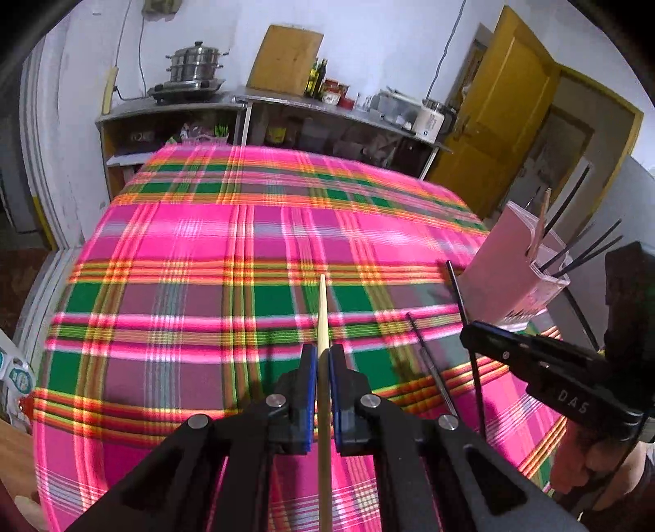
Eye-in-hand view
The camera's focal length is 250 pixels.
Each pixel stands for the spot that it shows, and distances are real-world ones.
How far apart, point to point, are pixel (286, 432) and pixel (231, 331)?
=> Roughly 13.8 centimetres.
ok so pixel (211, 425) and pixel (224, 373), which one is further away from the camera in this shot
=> Pixel (224, 373).
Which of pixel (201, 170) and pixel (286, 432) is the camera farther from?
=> Pixel (201, 170).
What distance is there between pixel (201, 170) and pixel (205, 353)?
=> Roughly 31.7 centimetres.
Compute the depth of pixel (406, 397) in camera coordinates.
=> Roughly 19.5 centimetres.
